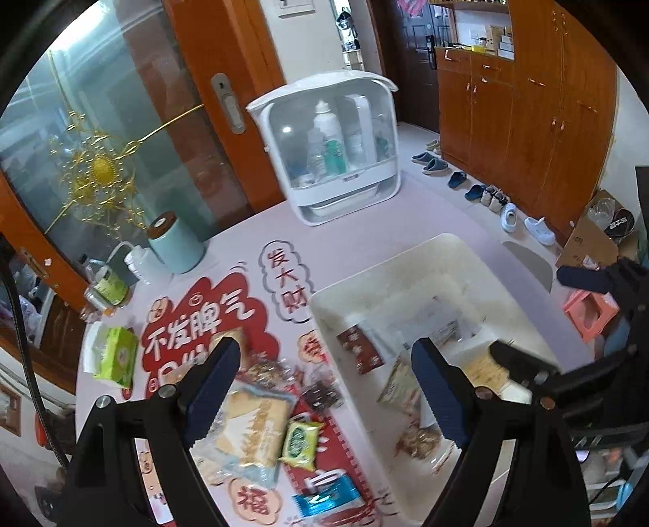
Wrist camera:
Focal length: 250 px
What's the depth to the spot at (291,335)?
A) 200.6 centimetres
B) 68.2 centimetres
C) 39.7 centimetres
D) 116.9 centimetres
C)

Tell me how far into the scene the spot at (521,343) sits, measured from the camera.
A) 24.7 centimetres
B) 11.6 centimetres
A)

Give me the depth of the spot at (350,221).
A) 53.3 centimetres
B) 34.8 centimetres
A)

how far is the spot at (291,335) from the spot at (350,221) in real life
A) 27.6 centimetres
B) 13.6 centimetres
A)

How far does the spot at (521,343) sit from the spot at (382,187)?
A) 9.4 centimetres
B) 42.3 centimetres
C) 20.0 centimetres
B)

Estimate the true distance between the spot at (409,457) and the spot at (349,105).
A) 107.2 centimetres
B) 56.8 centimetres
B)

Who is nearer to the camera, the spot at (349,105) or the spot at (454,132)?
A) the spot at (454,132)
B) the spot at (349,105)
B)

